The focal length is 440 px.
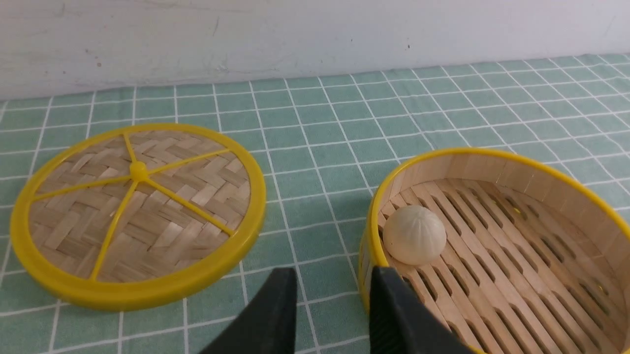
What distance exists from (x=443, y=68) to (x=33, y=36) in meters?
0.560

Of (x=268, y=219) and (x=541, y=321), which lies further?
(x=268, y=219)

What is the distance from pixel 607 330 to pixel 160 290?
1.177 feet

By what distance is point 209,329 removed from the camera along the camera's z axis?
360 millimetres

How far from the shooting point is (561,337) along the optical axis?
350mm

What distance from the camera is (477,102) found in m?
0.641

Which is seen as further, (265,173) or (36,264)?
(265,173)

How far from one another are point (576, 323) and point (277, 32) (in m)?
0.471

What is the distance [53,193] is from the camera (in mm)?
414

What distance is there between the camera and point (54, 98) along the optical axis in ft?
1.851

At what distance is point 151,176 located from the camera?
16.92 inches

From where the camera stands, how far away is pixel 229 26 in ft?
1.872

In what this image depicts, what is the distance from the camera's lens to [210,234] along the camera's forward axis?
0.401m

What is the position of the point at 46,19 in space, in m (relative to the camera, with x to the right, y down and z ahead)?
(-0.311, -0.186, 0.509)

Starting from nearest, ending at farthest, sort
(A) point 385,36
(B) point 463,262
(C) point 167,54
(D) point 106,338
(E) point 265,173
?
(D) point 106,338
(B) point 463,262
(E) point 265,173
(C) point 167,54
(A) point 385,36

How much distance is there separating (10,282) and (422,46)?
1.914ft

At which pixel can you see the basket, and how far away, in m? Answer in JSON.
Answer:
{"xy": [491, 206], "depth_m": 0.450}

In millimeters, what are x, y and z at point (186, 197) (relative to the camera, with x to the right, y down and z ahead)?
(-125, 15, 421)
